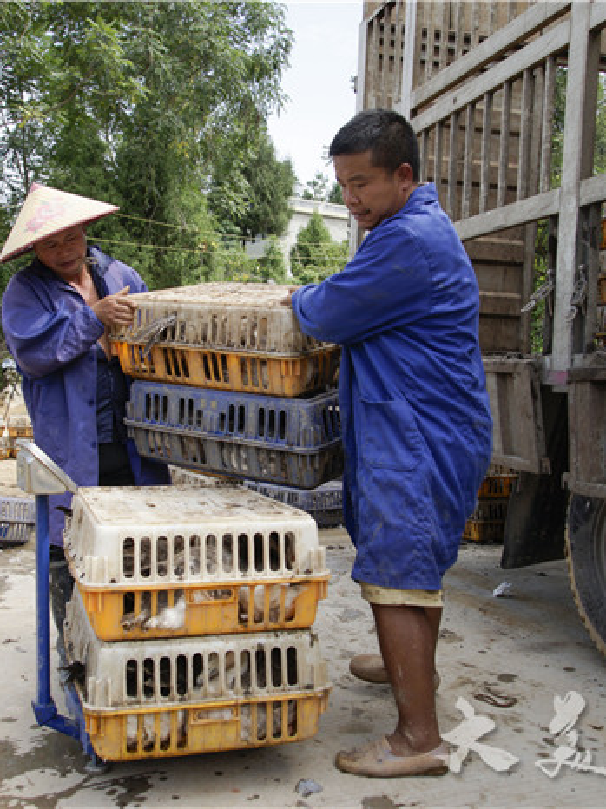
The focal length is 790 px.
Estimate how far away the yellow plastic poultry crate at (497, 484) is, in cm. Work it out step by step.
Opposite edges: (478, 497), (517, 475)
Actual size ≈ 32.8 cm
Size in the image = √((517 − 478)² + (497 − 475)²) = 45 px
Distance from the camera = focal length × actual size / size in the image = 790 × 32.8 / 45 = 575.8 cm
